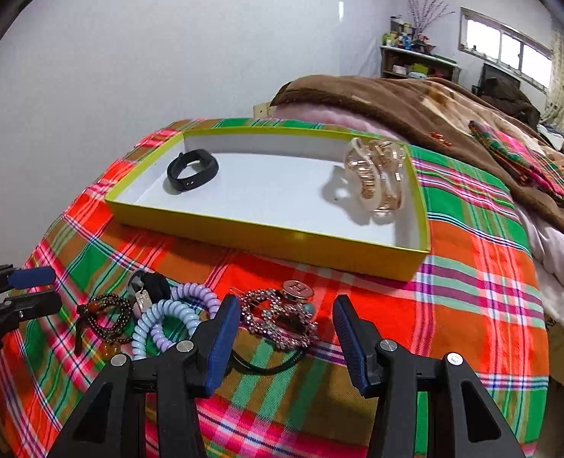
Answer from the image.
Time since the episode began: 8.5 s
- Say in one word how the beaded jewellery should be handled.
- Gently
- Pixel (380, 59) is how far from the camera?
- approx. 162.5 cm
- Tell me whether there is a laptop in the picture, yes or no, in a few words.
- No, there isn't one.
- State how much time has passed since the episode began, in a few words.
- 8.5 s
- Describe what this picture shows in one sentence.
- An open box with a yellow-green rim and white interior sits on a colourful striped cloth, with beaded jewellery in front of it and black gripper fingers at the bottom edge.
